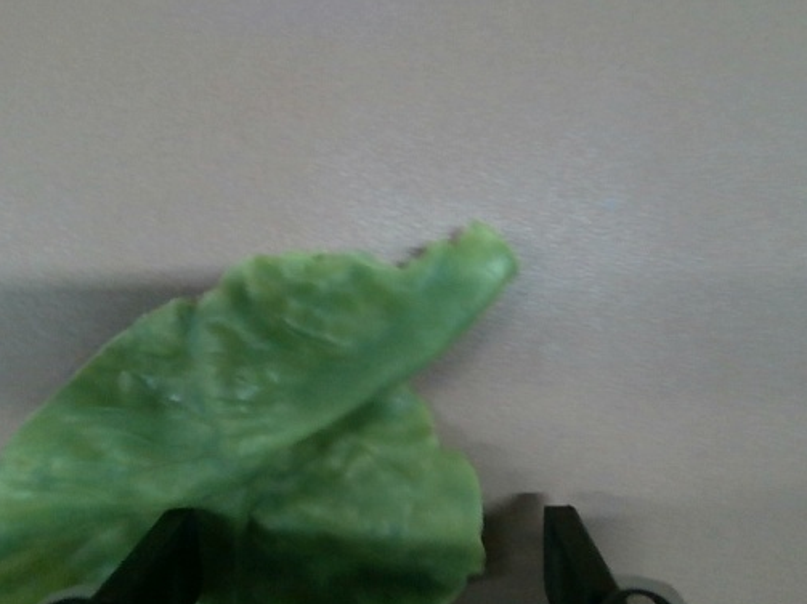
In image space from the wrist cam, does the gripper go up or down toward the lettuce at (254, 404)? Up
Can you see if the lettuce at (254, 404) is left of the fingertips? (Y/N) Y
What's the camera's distance to the lettuce at (254, 404)? A rough figure will do. ~5 inches
